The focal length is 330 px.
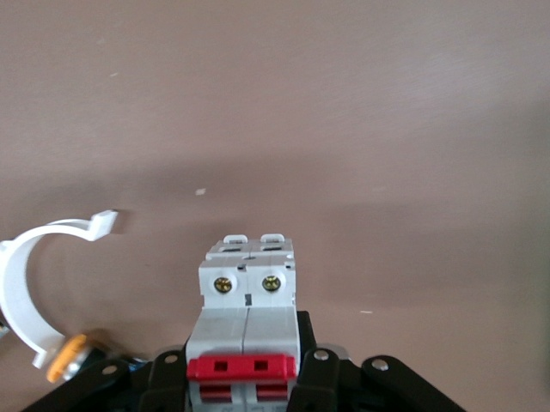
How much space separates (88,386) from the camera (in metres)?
0.100

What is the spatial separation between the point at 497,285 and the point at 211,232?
0.706 feet

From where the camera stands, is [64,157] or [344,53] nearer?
[344,53]

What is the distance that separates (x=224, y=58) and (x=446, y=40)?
0.145m

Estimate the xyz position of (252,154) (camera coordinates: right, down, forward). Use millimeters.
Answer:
(-18, -38, 239)

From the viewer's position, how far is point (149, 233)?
0.261 m

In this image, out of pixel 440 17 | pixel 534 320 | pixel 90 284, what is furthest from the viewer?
pixel 90 284

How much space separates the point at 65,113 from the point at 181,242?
0.424 ft

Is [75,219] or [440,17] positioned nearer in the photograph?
[440,17]

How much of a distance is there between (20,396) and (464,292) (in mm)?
404

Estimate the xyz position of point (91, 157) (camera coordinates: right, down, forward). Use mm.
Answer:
(-142, -38, 252)

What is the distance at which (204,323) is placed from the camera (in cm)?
12.3

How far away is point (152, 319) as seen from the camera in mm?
277

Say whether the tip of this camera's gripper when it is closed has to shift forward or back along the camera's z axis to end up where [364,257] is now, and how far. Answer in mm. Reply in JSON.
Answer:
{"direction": "forward", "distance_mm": 83}

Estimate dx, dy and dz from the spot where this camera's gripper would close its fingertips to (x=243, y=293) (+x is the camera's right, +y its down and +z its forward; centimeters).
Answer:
(-0.2, -2.6, -3.3)

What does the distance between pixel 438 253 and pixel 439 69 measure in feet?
0.415

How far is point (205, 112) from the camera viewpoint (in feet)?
0.773

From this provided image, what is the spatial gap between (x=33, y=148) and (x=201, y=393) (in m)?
0.246

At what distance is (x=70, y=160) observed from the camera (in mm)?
255

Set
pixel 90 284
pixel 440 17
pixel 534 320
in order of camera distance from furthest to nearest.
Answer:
pixel 90 284 > pixel 534 320 > pixel 440 17

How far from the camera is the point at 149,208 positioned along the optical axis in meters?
0.256

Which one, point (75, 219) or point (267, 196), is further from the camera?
point (75, 219)

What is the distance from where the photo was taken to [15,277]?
27.7cm

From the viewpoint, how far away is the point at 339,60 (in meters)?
0.219

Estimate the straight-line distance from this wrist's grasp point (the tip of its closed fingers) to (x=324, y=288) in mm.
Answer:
104

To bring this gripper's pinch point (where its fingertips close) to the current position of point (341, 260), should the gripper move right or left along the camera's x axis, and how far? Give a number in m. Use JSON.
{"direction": "right", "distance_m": 0.059}

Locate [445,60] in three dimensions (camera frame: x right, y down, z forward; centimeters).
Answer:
(10.9, -9.5, 21.3)
